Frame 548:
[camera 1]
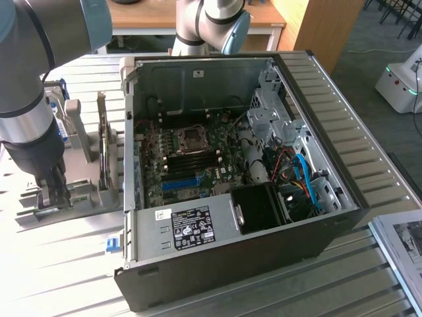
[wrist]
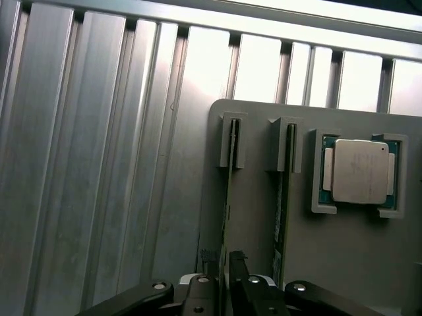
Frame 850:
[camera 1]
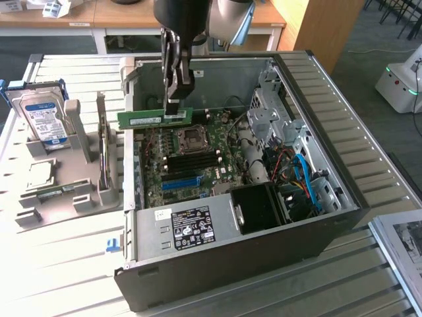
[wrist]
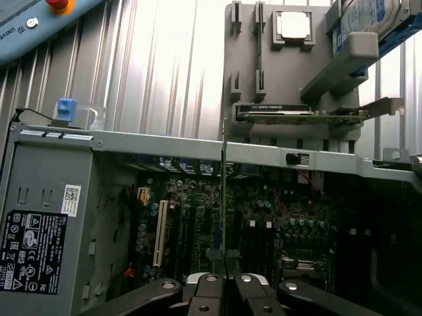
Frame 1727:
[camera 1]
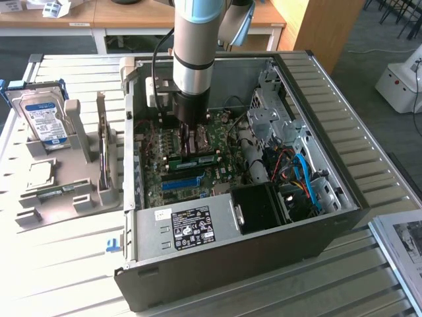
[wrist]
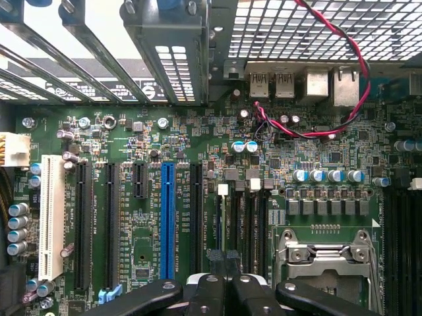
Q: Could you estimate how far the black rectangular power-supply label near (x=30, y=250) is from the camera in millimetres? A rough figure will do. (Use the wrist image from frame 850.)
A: 209 mm
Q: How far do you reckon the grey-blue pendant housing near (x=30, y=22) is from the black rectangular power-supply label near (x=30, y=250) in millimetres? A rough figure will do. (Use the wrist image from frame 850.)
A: 330 mm
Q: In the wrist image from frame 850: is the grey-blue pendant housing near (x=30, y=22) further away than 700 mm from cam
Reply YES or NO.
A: NO
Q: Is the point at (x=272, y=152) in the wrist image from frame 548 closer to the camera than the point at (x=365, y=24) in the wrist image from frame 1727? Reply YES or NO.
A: NO
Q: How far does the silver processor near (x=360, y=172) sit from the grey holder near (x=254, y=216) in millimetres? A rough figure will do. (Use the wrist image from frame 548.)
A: 77 mm
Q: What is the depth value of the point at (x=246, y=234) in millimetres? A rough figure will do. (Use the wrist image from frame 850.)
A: 354 mm
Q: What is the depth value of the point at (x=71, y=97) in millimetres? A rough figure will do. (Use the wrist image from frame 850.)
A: 391 mm
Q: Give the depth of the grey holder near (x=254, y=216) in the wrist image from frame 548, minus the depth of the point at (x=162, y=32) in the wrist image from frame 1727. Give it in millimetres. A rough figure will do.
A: 95 mm
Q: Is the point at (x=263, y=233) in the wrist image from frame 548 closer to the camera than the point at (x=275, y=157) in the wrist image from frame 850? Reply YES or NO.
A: YES
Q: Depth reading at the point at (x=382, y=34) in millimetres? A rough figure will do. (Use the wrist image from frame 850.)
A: 286 mm
